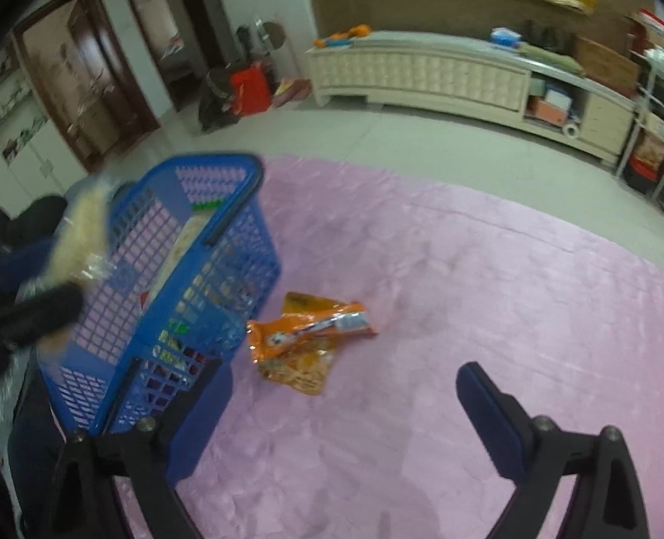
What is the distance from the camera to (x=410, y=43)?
0.950 metres

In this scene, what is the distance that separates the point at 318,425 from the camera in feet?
0.622

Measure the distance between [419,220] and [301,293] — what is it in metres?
0.142

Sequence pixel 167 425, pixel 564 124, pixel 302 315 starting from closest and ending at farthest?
pixel 167 425
pixel 302 315
pixel 564 124

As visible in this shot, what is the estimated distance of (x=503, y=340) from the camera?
0.197 m

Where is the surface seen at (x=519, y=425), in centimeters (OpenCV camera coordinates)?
(5.4, 4.5, 6.0)

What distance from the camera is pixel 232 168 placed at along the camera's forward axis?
237 mm

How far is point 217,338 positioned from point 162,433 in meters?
0.172

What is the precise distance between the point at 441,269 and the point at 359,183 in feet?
0.495

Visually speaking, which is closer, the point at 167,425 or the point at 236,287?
the point at 167,425

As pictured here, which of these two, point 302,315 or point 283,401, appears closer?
point 283,401

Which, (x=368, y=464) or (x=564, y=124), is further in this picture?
(x=564, y=124)

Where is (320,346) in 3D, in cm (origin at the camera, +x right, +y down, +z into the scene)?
(-0.9, 6.3, 22.6)

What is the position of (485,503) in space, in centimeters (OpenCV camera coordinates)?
(10.8, 16.5, 12.8)

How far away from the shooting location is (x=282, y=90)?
158.5 centimetres

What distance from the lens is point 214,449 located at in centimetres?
18.7

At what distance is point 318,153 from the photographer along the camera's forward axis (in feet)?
3.858

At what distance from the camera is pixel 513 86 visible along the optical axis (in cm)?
88.0

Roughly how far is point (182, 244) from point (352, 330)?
0.175 meters

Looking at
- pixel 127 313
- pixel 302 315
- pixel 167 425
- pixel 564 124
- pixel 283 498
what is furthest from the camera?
pixel 564 124

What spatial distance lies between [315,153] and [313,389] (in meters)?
1.146

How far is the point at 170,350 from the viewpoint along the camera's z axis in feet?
0.555

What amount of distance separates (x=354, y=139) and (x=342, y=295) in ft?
3.676
